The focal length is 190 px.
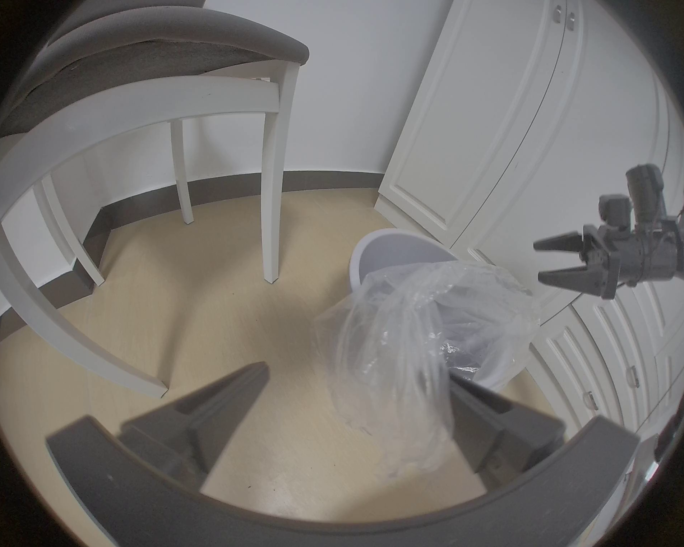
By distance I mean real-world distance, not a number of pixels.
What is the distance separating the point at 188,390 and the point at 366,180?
110.7 centimetres

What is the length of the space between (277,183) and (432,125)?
1.948ft

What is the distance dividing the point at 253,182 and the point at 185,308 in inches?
20.49

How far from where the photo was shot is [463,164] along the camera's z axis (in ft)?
1.528

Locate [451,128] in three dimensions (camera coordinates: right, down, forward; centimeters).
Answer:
(35.3, -46.9, 44.6)

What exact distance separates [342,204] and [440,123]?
1.647ft

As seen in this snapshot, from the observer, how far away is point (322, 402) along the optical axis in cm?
29.1

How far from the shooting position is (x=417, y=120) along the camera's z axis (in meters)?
0.520

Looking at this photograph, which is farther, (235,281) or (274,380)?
(235,281)

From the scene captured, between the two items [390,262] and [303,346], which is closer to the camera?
[390,262]

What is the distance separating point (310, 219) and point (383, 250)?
1.480 feet

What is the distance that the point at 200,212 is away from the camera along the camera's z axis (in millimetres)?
524

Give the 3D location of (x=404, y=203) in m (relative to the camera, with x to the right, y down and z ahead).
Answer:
(0.249, -0.279, 0.694)

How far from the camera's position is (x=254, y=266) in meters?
0.446

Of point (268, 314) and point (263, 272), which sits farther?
point (263, 272)

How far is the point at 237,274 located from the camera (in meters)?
0.417

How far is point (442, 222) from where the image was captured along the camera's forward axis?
596mm

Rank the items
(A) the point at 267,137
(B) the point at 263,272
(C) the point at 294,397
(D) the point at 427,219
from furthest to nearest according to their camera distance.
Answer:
(D) the point at 427,219, (B) the point at 263,272, (C) the point at 294,397, (A) the point at 267,137

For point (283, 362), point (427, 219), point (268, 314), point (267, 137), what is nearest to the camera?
point (267, 137)

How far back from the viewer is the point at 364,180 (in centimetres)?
95.4

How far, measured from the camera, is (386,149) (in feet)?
2.836

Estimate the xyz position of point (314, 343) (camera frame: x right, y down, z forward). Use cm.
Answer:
(-5.6, 14.4, 36.3)

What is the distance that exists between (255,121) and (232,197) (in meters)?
0.288
